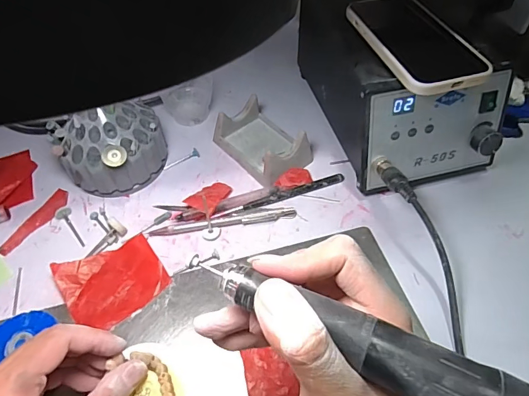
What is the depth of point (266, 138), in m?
0.410
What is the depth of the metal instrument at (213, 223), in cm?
37.7
